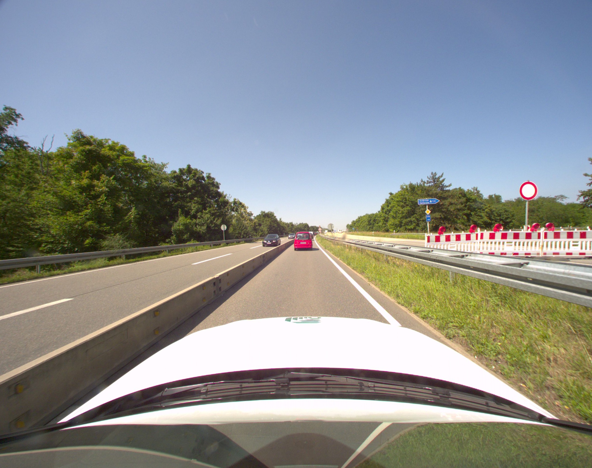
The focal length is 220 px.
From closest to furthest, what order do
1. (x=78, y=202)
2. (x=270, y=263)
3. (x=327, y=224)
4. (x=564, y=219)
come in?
(x=270, y=263), (x=78, y=202), (x=327, y=224), (x=564, y=219)

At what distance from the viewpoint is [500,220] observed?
55.3 meters

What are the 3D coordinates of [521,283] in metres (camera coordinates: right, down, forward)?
(3.00, 0.67, 3.01)

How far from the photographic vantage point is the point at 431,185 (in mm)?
42619

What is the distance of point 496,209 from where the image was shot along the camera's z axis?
170 ft

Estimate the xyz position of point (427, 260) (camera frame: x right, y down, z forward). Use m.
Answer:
(3.05, 0.65, 5.30)

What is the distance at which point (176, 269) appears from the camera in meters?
9.98

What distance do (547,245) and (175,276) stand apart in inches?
805

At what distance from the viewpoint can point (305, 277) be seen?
7.49 meters

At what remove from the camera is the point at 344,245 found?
668 inches

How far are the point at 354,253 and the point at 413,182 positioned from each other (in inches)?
1642

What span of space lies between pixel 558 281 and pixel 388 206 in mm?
60308

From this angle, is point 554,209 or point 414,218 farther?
point 554,209

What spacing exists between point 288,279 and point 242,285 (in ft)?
4.93

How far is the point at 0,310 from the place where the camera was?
4667 mm

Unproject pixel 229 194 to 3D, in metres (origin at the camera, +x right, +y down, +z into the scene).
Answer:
(-14.80, -8.02, 46.66)

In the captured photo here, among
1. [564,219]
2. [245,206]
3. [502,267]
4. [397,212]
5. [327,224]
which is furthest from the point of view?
[564,219]

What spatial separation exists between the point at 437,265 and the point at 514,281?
1826 mm

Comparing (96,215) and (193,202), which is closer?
(96,215)

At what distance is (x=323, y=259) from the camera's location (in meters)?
12.9

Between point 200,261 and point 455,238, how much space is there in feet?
41.1

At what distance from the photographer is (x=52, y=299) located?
5419mm

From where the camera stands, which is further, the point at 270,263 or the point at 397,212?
the point at 397,212
